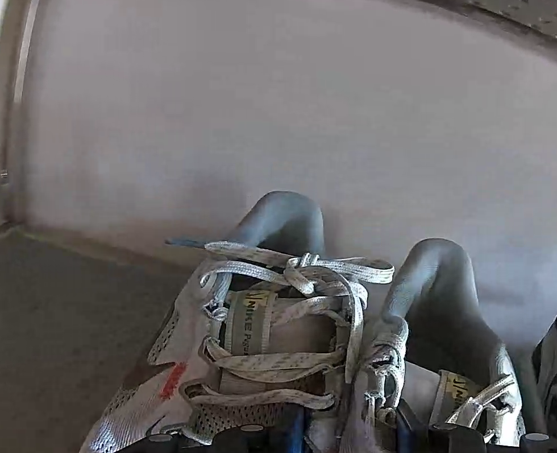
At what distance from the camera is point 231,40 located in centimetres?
33.6

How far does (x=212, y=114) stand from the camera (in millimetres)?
355

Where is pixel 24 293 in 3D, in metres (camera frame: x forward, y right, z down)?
(0.272, -0.190, 0.039)

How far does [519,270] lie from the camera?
0.320 m

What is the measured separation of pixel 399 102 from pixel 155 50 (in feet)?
0.716

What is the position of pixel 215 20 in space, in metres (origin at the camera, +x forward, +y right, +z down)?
(0.334, -0.060, -0.179)

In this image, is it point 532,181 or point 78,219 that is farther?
point 78,219

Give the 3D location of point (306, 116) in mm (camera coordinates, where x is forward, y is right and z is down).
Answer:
(337, 20, -90)

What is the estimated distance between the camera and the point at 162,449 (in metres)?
0.076

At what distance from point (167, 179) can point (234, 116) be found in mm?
83

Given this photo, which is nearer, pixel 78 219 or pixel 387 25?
pixel 387 25

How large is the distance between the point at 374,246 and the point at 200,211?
0.155 metres

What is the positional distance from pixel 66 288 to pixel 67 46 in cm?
24.7

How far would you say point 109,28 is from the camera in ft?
1.171

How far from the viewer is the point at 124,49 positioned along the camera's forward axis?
360 millimetres

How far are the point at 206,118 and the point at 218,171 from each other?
48mm

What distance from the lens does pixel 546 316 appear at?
32.0cm

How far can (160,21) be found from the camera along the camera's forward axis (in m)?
0.345

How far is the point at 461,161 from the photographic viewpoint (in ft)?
1.035

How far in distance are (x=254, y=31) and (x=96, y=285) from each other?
235 millimetres
